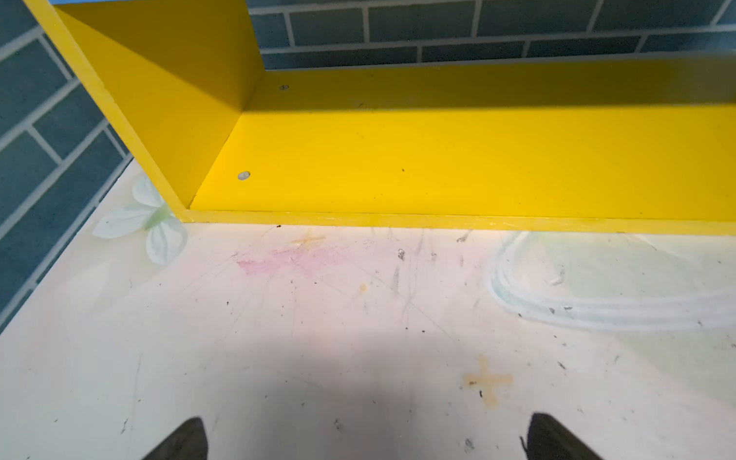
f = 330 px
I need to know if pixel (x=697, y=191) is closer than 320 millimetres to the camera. Yes
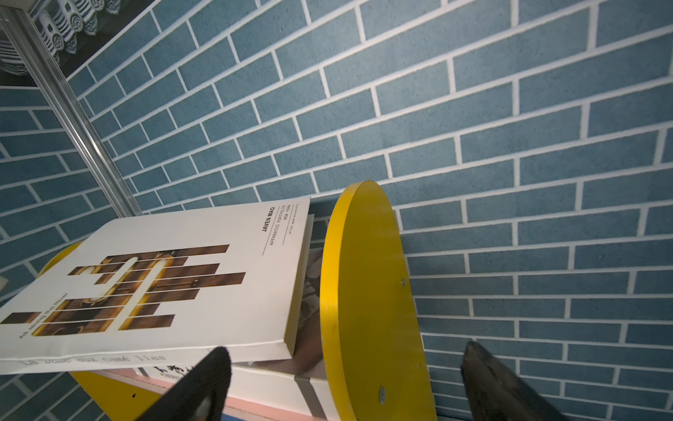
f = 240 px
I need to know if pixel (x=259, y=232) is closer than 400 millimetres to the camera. Yes
